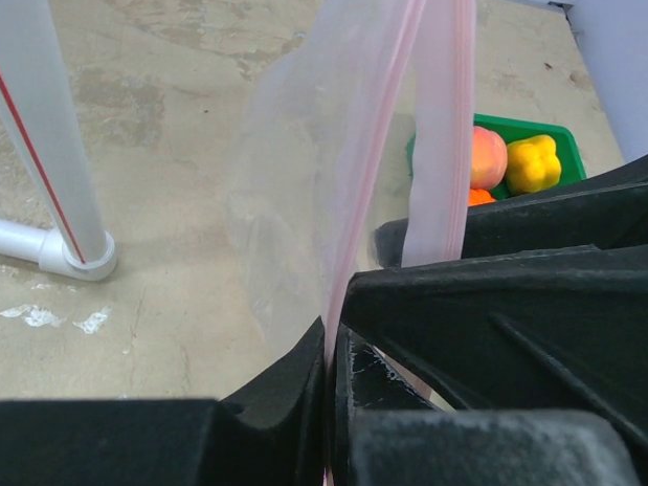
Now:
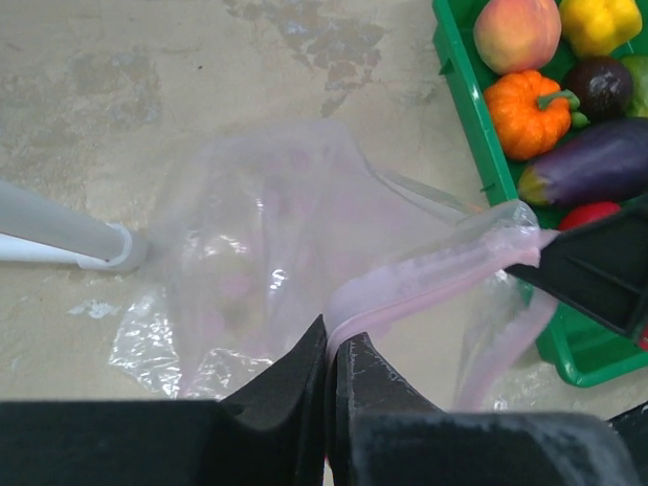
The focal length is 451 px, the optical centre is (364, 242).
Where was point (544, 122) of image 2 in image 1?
hidden
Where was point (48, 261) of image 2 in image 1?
[1, 251]
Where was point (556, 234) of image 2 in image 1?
moved
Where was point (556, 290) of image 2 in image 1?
moved
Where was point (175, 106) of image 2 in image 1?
[174, 137]
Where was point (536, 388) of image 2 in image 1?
hidden
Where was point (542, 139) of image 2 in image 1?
hidden
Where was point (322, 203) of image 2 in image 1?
[301, 257]
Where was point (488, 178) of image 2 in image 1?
hidden
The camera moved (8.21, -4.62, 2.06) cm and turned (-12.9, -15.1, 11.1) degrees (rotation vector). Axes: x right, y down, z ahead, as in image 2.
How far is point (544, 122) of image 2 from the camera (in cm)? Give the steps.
In image 1: hidden, so can't triangulate
Estimated depth ≈ 40.0 cm
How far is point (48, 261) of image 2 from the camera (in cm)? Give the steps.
In image 1: (1, 251)
Lens distortion: small
With the camera's turn undone = (1, 251) rotated by (12.9, 15.1, -11.1) degrees = (162, 205)
Parallax in x = 162 − 48 = 114 px
Pixels from centre = 162 − 364 = -202 px
Depth = (focal length × move right − pixels from centre × move ahead) ÷ parallax = (451 × 8.21 − (-202) × 2.06) ÷ 114 = (3702.71 − (-416.12)) ÷ 114 = 4118.83 ÷ 114 = 36.1 cm
